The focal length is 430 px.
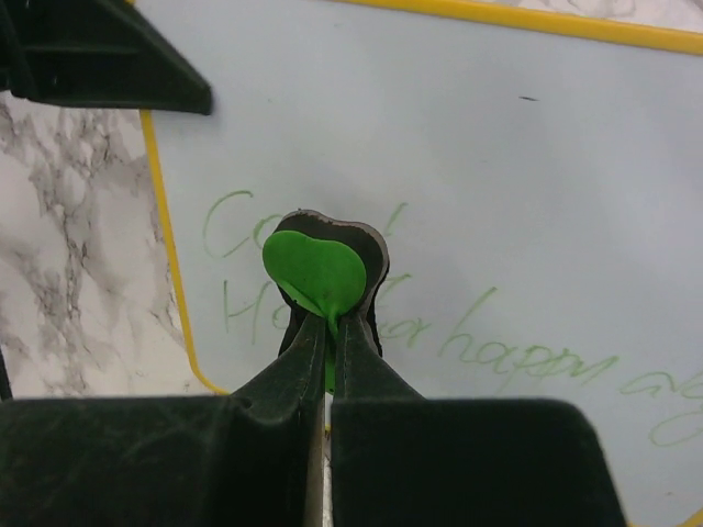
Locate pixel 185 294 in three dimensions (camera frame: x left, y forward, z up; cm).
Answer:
(11.0, 27.8, -1.9)

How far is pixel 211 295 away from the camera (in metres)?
0.271

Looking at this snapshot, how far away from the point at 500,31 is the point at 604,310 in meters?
0.130

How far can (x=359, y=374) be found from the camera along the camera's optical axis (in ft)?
0.298

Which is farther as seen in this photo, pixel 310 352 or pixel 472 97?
pixel 472 97

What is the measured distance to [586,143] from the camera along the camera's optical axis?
0.162m

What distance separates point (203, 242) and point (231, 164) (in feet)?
0.187

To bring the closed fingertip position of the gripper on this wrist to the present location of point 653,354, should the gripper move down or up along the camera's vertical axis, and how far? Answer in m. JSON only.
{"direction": "down", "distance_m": 0.022}

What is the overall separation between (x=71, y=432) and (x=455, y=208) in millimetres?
176

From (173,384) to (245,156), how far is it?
0.238m

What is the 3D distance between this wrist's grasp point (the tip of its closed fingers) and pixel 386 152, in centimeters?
8.1

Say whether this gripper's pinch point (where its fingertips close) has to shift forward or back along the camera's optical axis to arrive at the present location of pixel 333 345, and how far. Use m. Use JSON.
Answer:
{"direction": "back", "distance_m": 0.029}

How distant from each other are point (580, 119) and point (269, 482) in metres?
0.163

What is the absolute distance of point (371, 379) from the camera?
89mm

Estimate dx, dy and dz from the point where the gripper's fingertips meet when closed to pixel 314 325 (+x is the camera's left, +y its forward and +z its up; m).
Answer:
(0.006, -0.020, 0.002)

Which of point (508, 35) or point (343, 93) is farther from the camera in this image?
point (343, 93)

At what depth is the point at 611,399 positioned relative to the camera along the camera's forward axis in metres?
0.225

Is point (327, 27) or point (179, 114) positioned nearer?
point (327, 27)

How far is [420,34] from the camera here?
0.158 meters

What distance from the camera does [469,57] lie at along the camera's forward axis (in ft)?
0.518

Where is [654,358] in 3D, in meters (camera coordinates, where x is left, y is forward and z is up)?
(-0.143, 0.204, -0.044)

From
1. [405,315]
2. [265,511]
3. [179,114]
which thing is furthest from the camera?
[405,315]

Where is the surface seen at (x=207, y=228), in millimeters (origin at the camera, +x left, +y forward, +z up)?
(83, 241, 21)

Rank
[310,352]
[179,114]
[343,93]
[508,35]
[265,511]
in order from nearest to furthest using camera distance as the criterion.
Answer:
[265,511], [310,352], [508,35], [343,93], [179,114]

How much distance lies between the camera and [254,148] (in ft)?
0.668

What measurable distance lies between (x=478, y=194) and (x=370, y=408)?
16.5 centimetres

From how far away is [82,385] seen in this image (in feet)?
1.211
